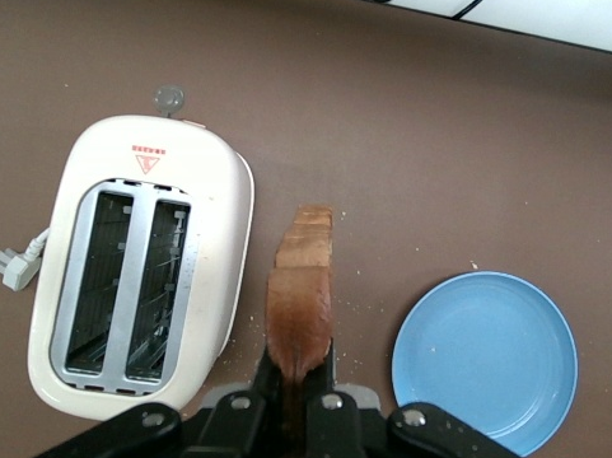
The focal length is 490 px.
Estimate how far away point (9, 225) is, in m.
0.496
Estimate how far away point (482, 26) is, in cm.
57.3
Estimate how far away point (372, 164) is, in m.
0.539
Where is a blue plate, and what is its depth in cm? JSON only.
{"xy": [484, 346], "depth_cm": 52.9}
